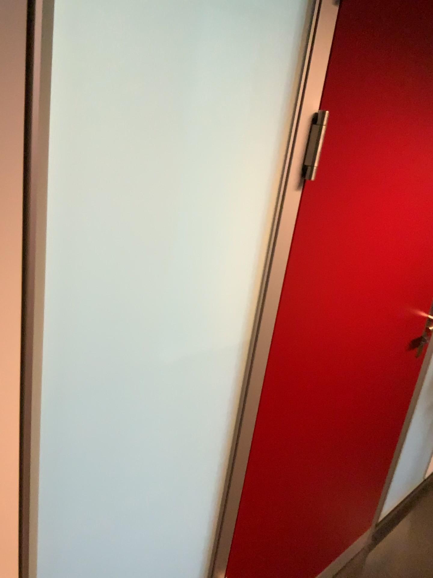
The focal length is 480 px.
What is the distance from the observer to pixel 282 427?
1.19m

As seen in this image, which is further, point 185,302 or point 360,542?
point 360,542

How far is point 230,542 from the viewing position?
1.19 meters

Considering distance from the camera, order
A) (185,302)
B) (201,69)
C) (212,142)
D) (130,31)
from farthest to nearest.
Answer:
1. (185,302)
2. (212,142)
3. (201,69)
4. (130,31)

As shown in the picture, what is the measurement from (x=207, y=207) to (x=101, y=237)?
0.19m

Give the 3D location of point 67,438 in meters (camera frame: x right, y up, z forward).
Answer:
(-0.22, -0.24, 0.73)

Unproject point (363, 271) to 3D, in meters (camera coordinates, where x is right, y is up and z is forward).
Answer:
(0.37, 0.03, 1.21)

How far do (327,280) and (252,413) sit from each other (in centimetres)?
34

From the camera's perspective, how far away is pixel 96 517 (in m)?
0.84

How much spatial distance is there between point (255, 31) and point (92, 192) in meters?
0.35

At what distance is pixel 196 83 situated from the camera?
682 mm

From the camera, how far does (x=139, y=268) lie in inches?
28.5

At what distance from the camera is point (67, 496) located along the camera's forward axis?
772 millimetres

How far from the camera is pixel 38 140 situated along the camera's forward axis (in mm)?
544

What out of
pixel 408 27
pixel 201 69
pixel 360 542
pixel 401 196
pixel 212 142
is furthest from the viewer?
pixel 360 542

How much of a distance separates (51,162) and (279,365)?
2.26 feet

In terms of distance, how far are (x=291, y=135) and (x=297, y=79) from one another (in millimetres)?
92

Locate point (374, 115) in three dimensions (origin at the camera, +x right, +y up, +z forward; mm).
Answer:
(331, 349, 1010)

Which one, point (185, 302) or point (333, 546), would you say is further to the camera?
point (333, 546)

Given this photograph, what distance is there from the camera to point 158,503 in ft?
3.12

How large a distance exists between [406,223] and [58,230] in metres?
0.98

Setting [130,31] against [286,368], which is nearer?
[130,31]

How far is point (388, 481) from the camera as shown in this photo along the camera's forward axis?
1.97m
